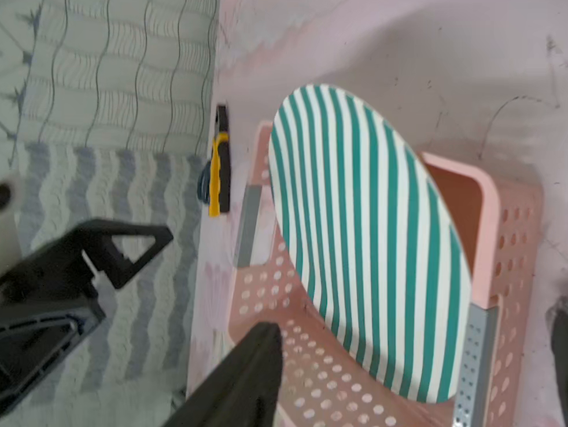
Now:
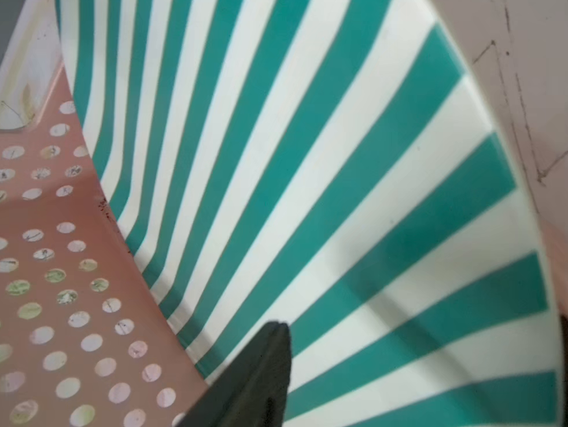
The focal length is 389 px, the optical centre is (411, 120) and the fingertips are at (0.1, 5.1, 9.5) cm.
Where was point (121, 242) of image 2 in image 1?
[318, 317]
